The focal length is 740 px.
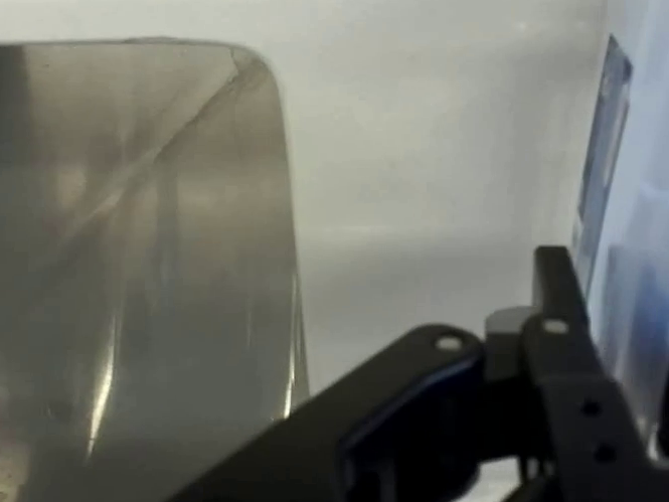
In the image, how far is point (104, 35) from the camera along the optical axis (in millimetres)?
208

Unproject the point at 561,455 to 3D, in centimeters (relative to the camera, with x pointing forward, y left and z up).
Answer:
(8.6, -2.7, -2.4)

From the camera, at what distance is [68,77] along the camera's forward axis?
0.709 ft

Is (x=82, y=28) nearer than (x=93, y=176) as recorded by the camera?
Yes

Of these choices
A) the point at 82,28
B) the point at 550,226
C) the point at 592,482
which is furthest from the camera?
the point at 550,226

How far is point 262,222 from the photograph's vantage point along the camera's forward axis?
9.13 inches

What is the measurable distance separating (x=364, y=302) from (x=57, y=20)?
0.119 m

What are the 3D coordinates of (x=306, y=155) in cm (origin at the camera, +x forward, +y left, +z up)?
(22.0, 0.8, 2.8)

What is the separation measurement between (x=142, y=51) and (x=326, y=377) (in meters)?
0.120

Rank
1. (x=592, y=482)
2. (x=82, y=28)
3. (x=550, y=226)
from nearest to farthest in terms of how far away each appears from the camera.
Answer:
(x=592, y=482), (x=82, y=28), (x=550, y=226)

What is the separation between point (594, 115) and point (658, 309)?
0.105m

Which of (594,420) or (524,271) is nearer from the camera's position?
(594,420)

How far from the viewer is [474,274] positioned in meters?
0.237

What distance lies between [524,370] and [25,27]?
0.535 ft

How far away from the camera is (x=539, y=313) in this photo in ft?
0.428

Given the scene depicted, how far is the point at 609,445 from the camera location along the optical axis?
0.086 meters

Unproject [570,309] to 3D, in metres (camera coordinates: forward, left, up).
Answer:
(0.131, -0.043, -0.011)

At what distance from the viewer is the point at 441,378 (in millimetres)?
111

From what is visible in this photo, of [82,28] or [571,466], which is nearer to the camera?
[571,466]

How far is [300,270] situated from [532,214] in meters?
0.075

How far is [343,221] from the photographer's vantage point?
230 millimetres

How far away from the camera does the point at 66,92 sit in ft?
0.719

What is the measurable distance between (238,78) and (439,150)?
0.061m
